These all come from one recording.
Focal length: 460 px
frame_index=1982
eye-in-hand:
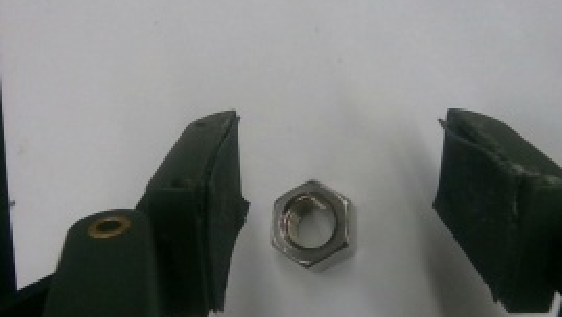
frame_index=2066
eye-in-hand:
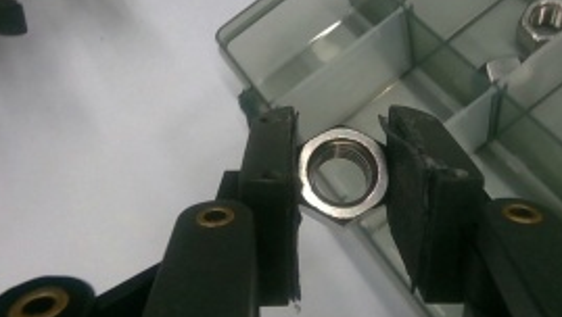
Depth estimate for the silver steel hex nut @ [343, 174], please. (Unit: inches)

Estimated at 7.6 inches.

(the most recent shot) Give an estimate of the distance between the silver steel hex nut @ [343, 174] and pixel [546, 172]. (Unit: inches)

Looks like 3.1 inches.

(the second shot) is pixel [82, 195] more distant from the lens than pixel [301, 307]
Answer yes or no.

Yes.

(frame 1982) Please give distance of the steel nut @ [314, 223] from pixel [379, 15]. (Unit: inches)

My estimate is 2.7 inches.

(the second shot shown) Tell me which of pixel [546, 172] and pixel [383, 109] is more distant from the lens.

I'd go with pixel [383, 109].

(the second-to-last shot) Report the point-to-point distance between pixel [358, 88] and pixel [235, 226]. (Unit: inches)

~2.3 inches

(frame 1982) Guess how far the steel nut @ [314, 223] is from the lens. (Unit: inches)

The camera is 4.7 inches from the steel nut @ [314, 223].

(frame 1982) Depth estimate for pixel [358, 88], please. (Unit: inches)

5.3 inches or so.

